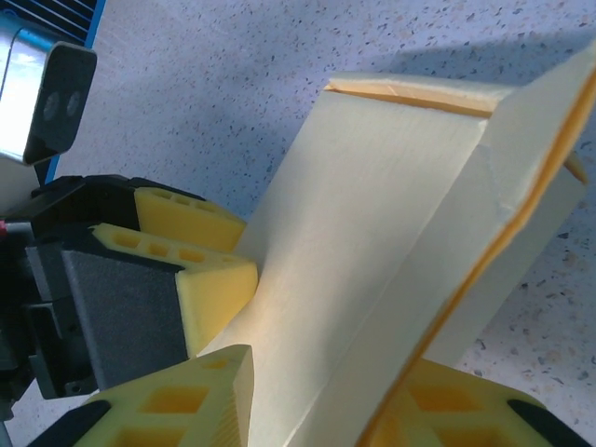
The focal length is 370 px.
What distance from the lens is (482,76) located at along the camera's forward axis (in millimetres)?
159

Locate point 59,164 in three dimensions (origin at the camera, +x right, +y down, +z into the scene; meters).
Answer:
(-0.354, -0.093, 0.533)

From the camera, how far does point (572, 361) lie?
0.120 m

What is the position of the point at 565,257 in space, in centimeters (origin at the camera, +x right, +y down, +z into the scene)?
(9.4, 1.1, 12.7)

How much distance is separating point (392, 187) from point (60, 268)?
0.363 ft

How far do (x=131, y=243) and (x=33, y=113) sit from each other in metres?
0.054

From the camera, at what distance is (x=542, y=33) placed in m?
0.147

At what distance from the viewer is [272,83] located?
0.252 meters

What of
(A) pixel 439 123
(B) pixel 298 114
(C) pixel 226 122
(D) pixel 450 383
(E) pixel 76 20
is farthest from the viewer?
(E) pixel 76 20

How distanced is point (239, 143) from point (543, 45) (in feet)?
0.601

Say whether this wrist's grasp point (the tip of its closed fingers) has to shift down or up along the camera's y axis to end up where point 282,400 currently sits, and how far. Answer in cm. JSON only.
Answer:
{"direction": "down", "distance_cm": 2.1}

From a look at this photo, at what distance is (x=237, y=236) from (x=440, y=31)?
0.143m

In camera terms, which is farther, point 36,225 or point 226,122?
point 226,122

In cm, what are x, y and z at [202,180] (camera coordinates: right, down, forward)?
(-7.5, -3.6, 28.2)

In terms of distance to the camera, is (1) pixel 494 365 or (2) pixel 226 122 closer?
(1) pixel 494 365

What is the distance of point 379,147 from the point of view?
0.121 metres

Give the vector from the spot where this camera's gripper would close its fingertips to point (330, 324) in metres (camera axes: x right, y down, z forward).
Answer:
(0.008, -0.005, 0.018)

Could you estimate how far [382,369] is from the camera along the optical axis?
0.241 feet

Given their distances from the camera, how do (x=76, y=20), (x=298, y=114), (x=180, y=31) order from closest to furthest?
1. (x=298, y=114)
2. (x=180, y=31)
3. (x=76, y=20)

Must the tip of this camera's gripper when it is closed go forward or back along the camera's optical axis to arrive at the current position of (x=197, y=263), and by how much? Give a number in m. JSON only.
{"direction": "forward", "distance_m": 0.041}

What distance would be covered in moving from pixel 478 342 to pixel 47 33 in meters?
0.187

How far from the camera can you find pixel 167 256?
133 mm

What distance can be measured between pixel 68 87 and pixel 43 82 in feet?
0.061

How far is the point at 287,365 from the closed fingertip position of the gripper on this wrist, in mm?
29

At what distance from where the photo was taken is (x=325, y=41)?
0.743 feet

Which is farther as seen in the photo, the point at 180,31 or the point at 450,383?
the point at 180,31

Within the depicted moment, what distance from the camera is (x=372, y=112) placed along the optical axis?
130 mm
